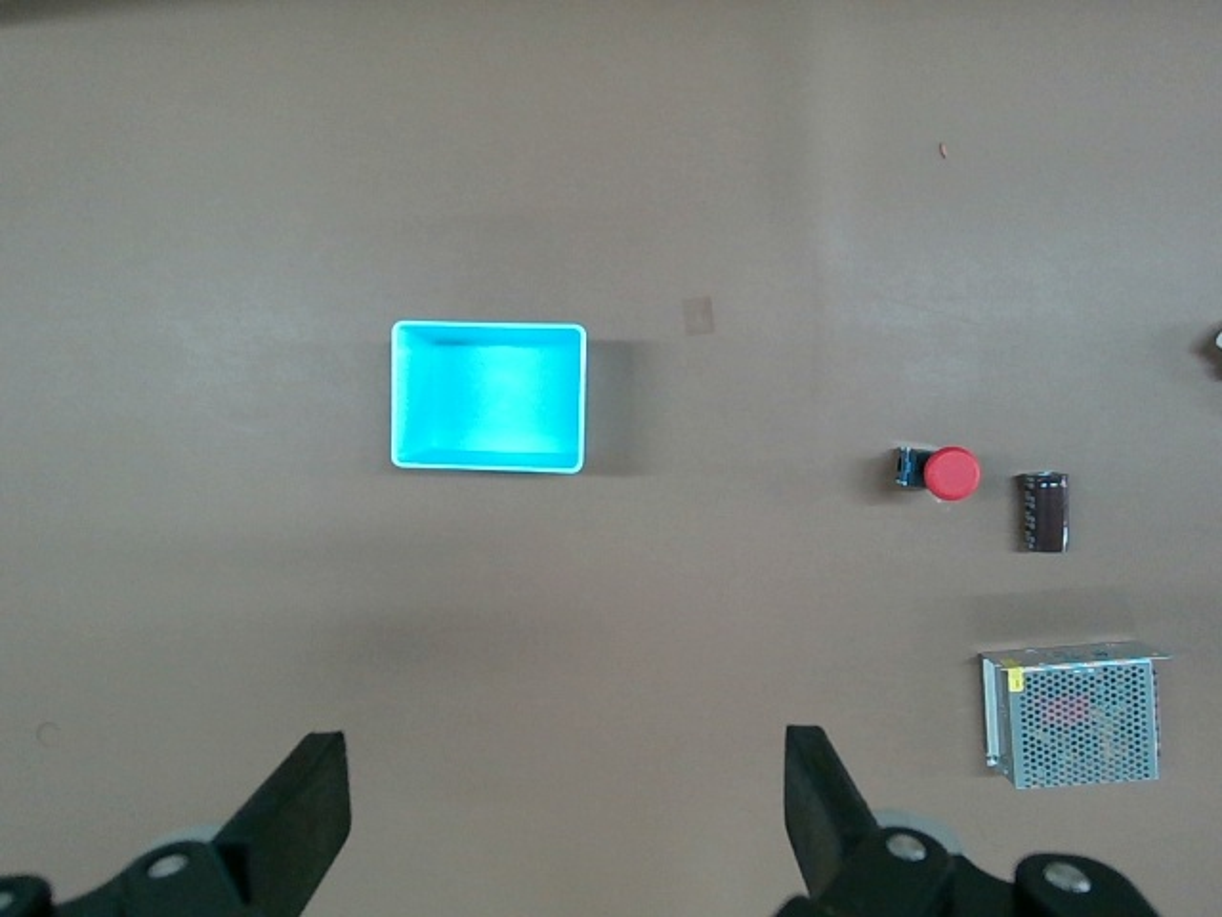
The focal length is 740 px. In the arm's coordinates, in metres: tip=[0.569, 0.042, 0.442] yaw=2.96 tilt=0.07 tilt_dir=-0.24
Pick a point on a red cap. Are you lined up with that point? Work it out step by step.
Red cap: at (951, 469)
Going straight down, the gripper lands at: (645, 496)
Offset right in the picture ≈ 0.220 m
Offset up in the picture ≈ 0.024 m
Picture right, in the arm's axes = (cos(yaw), sin(yaw)) = (cos(2.96), sin(2.96)) = (-0.984, 0.181)
Picture up, in the arm's axes = (-sin(yaw), cos(yaw)) = (-0.181, -0.984)
Move = offset right × picture right + offset up × picture up = 0.220 × (-0.984, 0.181) + 0.024 × (-0.181, -0.984) = (-0.221, 0.016) m
Target = tip + move = (0.569, 0.042) + (-0.221, 0.016) = (0.348, 0.058) m
Length of the move = √((-0.221)² + 0.016²) = 0.222 m
Lined up (within 0.02 m)? 0.222 ≥ 0.02, so no
